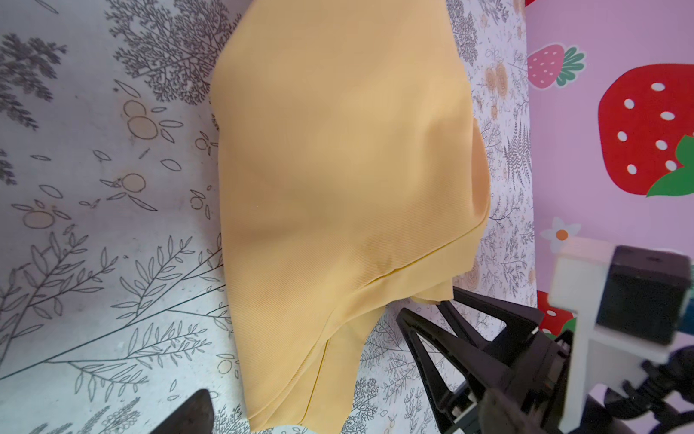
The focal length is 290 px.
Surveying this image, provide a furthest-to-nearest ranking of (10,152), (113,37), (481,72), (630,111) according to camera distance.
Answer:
1. (630,111)
2. (481,72)
3. (113,37)
4. (10,152)

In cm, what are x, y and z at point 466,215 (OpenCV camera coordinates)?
(7.2, 0.0, 17.3)

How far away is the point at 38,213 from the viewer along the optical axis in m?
0.110

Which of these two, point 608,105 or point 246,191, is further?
point 608,105

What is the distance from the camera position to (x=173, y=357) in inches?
5.33

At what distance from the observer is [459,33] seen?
328 mm

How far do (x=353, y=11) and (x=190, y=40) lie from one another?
0.081m

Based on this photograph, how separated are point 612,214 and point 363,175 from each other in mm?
526

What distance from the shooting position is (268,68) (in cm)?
12.9

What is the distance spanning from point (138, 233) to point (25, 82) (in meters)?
0.062

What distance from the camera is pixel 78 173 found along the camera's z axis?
11.9cm

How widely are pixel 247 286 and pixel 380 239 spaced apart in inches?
2.97

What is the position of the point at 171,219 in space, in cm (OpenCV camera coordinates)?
(-8.3, 0.2, 13.9)

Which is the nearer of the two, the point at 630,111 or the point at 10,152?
the point at 10,152

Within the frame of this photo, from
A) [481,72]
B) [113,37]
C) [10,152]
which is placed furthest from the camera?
[481,72]

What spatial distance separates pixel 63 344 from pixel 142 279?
3.3cm

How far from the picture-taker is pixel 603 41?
0.451 metres

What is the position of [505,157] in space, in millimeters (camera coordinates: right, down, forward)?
(225, -78, 412)

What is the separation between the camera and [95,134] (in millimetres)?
123

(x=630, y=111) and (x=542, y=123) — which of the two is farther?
(x=542, y=123)

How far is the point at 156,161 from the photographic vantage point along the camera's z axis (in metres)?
0.136

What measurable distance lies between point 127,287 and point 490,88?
1.375 feet

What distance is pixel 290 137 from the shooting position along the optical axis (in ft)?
0.439
